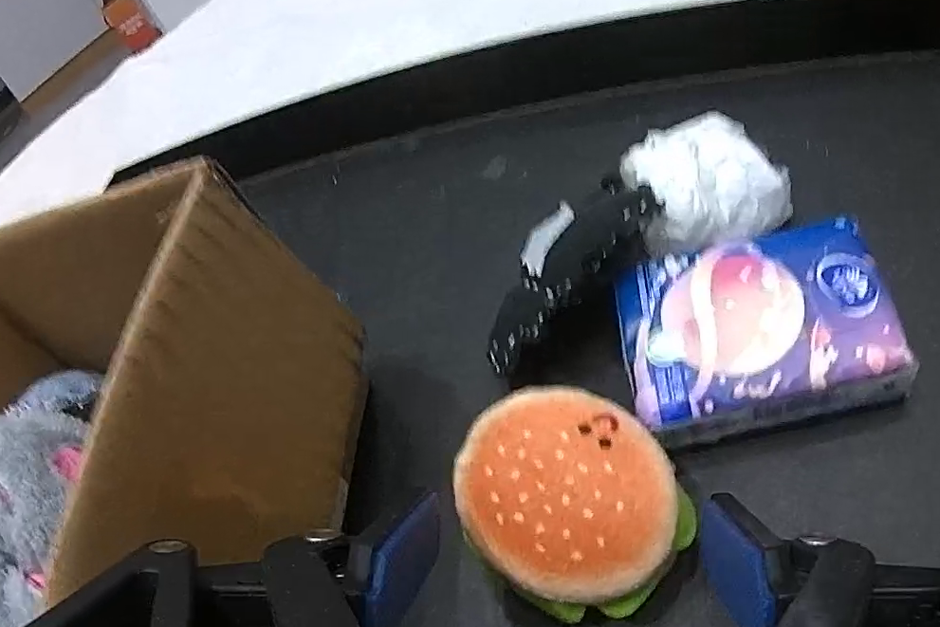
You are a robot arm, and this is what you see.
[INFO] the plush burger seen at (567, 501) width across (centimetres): 6
